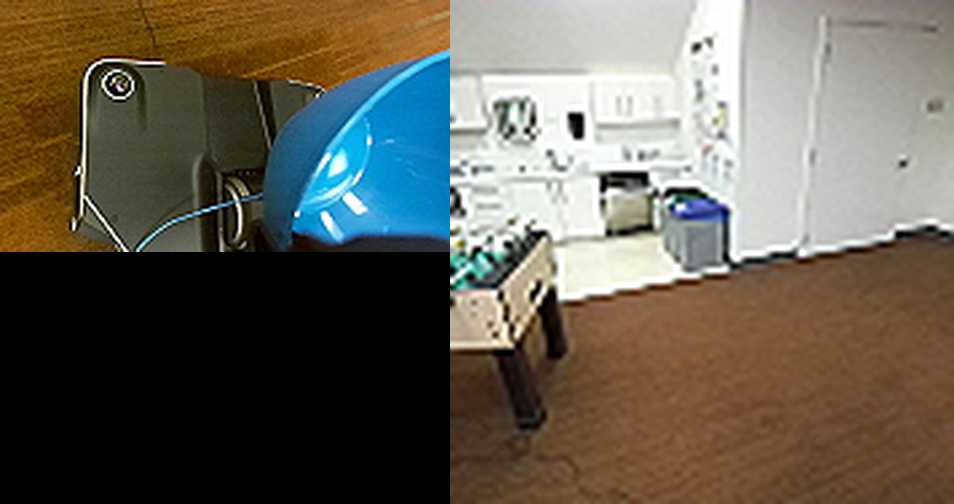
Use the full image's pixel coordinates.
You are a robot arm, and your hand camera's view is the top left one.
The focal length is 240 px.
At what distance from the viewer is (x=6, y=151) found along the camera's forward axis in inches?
24.19

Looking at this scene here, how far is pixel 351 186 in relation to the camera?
0.625 feet

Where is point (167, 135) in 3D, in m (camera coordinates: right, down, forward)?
(-0.112, 0.018, 0.475)

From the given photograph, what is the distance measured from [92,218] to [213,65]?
0.645 meters

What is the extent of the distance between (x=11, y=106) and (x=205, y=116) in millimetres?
524

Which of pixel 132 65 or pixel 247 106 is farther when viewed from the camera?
pixel 247 106

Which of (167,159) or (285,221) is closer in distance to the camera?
(285,221)

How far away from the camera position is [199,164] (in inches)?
18.88

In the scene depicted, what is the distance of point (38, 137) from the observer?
0.645 m

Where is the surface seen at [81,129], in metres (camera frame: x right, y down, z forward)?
(-0.247, 0.007, 0.418)

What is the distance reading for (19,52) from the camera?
649mm

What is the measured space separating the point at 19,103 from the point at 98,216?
1.505 feet

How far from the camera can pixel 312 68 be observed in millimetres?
1055

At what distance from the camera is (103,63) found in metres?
0.452

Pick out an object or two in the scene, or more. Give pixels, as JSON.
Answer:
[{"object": "blue bowl", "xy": [378, 161]}]

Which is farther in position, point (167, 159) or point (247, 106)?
point (247, 106)

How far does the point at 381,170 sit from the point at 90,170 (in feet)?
1.358

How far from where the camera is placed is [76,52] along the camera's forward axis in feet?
2.316
